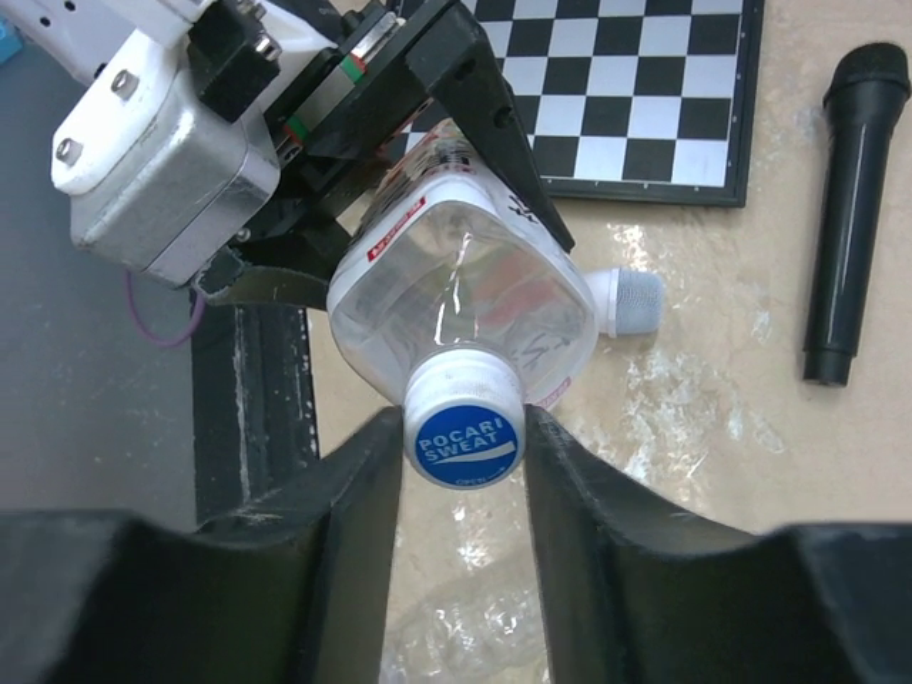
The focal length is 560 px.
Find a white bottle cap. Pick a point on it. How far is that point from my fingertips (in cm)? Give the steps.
Where the fingertips would meet: pixel (462, 418), depth ≈ 14.9 cm
White bottle cap: pixel (463, 395), depth ≈ 12.9 cm
Ahead = object depth - fingertip depth = 12.9 - 14.9 = -2.0 cm
Right of the fingertips ≈ 0.1 cm
Down from the fingertips ≈ -0.8 cm
Total distance = √(ahead² + right² + down²) = √((-2.0)² + 0.1² + (-0.8)²) = 2.2 cm
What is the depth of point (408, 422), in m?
0.134
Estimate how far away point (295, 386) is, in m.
0.463
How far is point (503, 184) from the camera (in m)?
0.196
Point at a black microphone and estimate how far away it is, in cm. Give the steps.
Pixel: (869, 91)
Opposite edges: (808, 381), (878, 43)
Apparent size = √((878 - 808)² + (381 - 43)²) = 345 px
True size ≈ 22.8 cm
Depth = focal length × true size / apparent size = 560 × 22.8 / 345 = 37.0 cm
